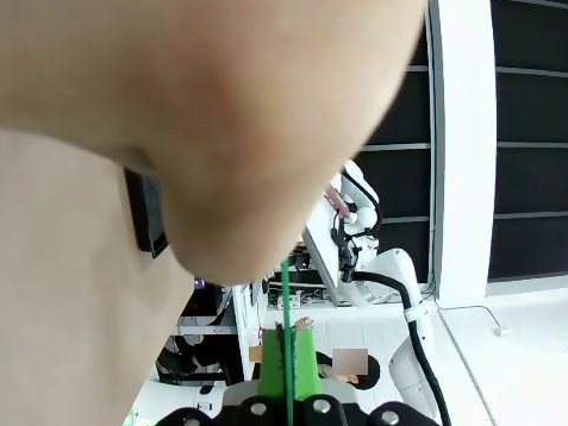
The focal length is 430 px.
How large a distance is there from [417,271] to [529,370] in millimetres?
1920

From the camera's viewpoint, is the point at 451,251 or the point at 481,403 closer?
the point at 481,403

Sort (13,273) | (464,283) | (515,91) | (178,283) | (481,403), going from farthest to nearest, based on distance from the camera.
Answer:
(464,283), (515,91), (481,403), (178,283), (13,273)

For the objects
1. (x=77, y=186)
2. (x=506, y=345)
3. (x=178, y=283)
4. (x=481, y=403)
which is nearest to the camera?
(x=77, y=186)

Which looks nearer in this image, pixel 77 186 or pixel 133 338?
pixel 77 186

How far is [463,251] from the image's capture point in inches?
183.42

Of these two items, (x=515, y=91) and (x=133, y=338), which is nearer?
(x=133, y=338)

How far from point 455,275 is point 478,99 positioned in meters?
2.031

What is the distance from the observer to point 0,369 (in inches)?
13.00

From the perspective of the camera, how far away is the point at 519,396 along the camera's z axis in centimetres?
318.7

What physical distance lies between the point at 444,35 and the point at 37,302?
4.457 metres

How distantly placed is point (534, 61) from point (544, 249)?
236.1 centimetres

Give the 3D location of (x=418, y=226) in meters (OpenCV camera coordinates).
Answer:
(1.577, 0.151, 4.894)

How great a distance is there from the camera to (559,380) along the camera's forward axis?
3261mm

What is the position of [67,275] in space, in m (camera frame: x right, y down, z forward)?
(-0.265, 0.073, 0.477)

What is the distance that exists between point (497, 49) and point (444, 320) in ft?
10.257

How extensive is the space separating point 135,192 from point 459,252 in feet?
15.089

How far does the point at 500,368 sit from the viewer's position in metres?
3.608

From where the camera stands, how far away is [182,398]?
0.905 metres

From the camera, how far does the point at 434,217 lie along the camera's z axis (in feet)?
15.629

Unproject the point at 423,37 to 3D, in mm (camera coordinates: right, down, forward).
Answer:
(1490, -1915, 4246)

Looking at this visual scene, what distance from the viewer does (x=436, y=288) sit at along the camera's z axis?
491.4 centimetres

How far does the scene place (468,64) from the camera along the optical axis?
403.4 centimetres
